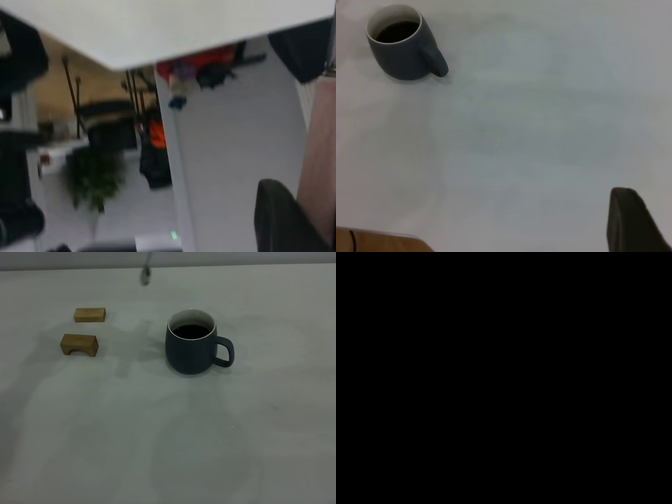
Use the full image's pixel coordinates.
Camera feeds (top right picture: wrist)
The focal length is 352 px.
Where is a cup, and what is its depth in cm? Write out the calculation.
Pixel: (403, 45)
Edges: (385, 6), (419, 78)
Size in the image = sqrt((419 - 385)**2 + (78 - 6)**2) = 80 px
Real size ~ 11.9 cm
Distance from the camera = focal length * real size / size in the image = 352 * 11.9 / 80 = 52.4 cm
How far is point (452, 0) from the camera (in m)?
0.651
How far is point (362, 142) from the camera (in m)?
0.519
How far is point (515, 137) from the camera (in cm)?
52.1
